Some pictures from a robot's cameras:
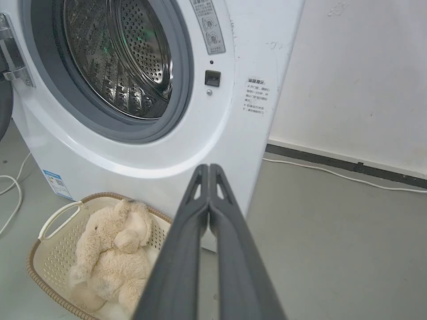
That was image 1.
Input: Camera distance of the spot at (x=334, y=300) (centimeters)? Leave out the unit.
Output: 54.8
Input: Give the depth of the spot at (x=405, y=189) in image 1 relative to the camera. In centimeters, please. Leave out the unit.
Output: 85.2
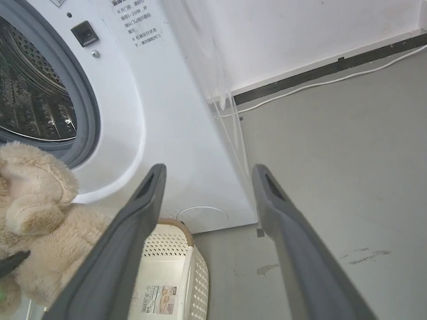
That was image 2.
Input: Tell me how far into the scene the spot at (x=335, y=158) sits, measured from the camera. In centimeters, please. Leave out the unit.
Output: 58.6
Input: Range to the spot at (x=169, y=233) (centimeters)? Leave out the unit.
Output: 46.5
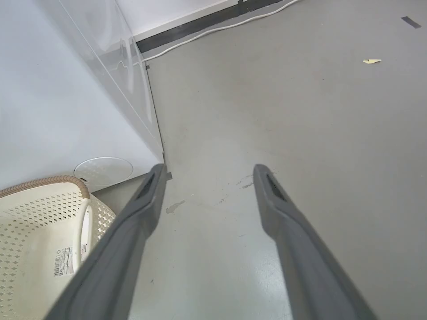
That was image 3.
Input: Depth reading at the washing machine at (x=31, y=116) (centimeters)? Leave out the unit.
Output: 28.6
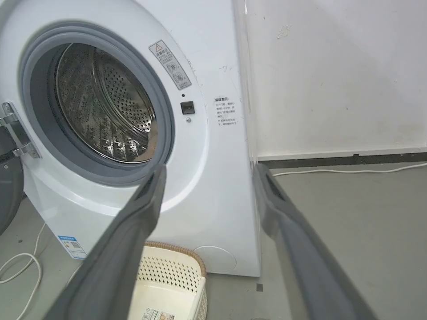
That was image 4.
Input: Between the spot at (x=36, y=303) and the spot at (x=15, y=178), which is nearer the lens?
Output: spot at (x=15, y=178)
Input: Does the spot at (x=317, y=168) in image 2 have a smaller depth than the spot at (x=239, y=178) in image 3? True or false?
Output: false
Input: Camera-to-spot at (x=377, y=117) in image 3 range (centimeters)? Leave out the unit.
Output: 51.7
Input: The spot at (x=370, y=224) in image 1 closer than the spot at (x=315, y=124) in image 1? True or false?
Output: true
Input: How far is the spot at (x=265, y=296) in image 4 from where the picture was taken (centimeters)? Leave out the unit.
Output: 55.0
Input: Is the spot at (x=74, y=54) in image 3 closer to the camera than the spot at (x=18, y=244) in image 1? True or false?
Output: true
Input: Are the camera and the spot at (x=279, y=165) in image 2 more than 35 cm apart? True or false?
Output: true
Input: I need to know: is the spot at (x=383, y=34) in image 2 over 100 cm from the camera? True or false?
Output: false
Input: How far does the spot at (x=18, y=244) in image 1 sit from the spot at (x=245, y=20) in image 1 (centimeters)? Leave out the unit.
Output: 80.0
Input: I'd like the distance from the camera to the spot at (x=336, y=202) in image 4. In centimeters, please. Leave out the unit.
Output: 78.6
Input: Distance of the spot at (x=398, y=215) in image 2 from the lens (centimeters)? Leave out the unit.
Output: 44.9
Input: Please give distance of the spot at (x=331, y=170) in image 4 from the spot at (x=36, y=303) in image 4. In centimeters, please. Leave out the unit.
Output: 114.6
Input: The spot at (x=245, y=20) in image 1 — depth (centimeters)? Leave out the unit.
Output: 24.7
